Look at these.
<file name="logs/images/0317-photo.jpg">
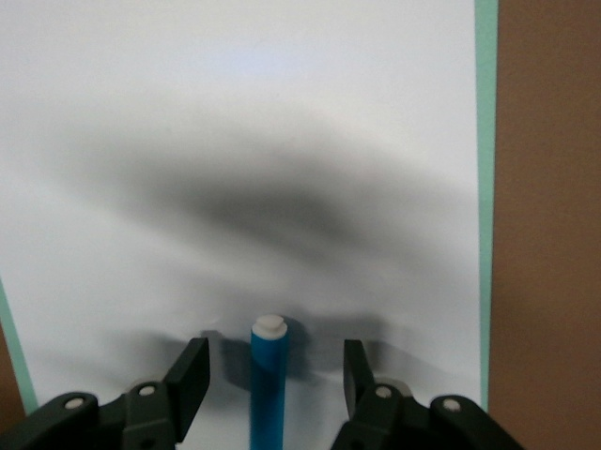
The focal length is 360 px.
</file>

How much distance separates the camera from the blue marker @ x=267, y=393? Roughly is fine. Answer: 0.16 metres
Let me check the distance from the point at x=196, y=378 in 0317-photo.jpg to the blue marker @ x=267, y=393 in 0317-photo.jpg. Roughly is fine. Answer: 0.04 metres
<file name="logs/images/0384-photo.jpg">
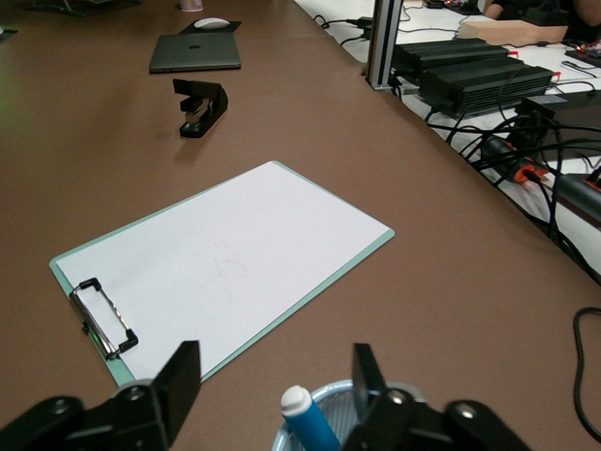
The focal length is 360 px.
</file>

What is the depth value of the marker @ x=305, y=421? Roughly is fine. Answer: 0.16 metres
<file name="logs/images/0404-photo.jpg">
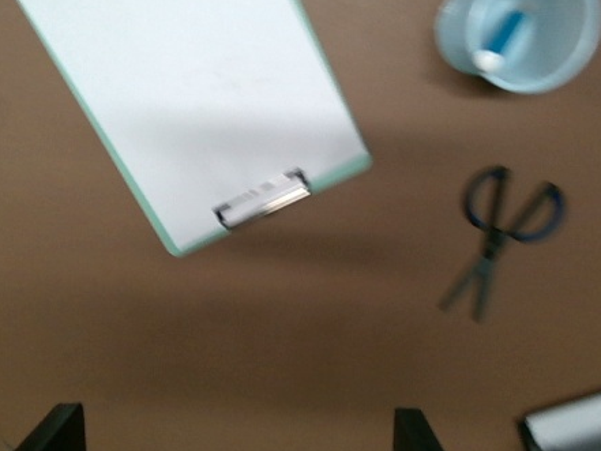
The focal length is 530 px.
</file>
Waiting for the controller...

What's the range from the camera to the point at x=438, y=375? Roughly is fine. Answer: 0.58 metres
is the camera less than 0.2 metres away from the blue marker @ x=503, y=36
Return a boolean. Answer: false
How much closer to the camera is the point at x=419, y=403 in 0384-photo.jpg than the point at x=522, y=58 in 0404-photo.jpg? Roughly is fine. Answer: 0.35 metres
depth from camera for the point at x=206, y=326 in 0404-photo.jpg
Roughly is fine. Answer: 0.56 metres
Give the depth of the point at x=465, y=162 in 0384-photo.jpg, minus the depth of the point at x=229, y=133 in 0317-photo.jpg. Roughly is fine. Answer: 0.40 metres
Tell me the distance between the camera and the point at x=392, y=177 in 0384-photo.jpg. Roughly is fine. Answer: 0.51 metres
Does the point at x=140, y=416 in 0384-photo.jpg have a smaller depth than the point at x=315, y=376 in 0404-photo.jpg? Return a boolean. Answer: true
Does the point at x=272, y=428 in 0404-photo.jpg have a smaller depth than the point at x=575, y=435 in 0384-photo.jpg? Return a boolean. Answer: false
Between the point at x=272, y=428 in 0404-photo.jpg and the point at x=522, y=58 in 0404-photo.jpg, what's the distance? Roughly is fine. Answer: 0.46 metres
